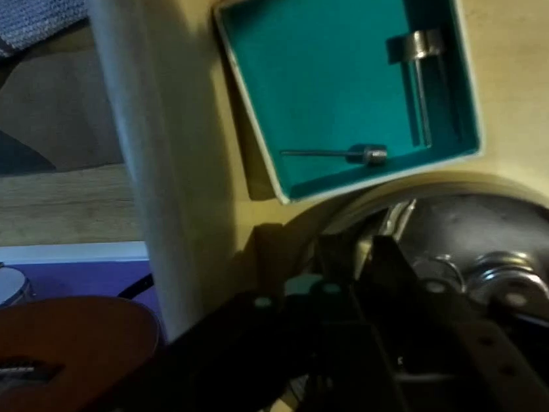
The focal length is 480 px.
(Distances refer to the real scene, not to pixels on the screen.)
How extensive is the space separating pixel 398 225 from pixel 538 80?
66mm

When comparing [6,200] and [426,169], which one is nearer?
[426,169]

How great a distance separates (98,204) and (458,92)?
1.31 meters

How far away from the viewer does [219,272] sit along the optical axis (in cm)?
14.8

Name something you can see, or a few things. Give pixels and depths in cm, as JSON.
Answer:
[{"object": "silver bowl", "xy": [509, 223], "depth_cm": 17.6}, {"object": "teal-lined box", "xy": [331, 83], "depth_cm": 16.6}]

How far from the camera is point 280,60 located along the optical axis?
0.540 feet

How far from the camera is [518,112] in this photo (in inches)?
6.52

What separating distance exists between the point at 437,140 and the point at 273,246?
74 mm

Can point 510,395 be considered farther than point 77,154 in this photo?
No

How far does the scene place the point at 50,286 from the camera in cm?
114.3

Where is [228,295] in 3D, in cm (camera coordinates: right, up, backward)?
(-1.5, -2.9, -15.6)

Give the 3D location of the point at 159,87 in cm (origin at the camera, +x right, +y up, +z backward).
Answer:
(-2.6, 2.7, -11.1)

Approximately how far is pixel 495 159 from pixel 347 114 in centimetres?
5.5

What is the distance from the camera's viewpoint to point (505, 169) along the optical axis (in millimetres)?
173

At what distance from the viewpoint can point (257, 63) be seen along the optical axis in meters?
0.17

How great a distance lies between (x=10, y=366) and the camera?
0.63m

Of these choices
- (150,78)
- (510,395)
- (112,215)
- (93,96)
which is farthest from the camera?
(112,215)

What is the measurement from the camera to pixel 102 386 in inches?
22.77
